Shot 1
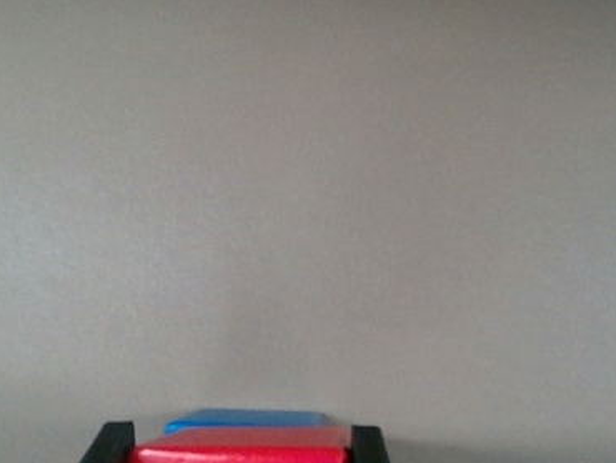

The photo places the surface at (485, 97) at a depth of 26.4 cm.
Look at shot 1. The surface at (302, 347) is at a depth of 25.1 cm.
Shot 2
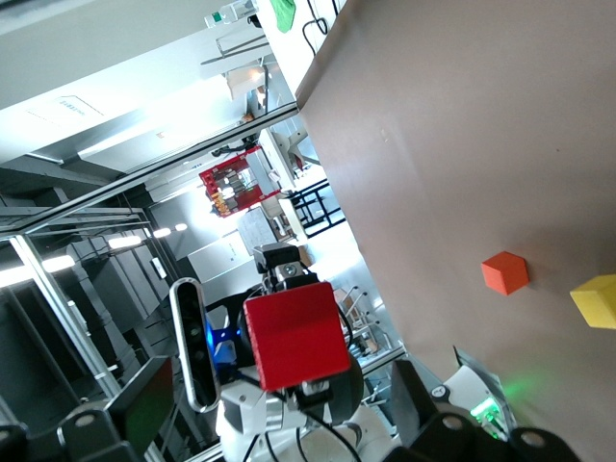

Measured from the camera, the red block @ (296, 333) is 21.1 cm away.
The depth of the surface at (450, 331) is 107.5 cm.
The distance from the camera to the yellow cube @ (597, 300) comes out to 44.5 cm.
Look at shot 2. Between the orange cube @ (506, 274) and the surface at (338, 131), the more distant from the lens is the surface at (338, 131).
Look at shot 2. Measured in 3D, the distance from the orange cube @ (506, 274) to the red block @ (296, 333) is 52.0 cm.
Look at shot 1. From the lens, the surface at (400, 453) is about 24.2 cm away.
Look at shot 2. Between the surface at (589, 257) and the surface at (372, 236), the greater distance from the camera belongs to the surface at (372, 236).
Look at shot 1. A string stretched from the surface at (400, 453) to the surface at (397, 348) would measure 3.9 cm.
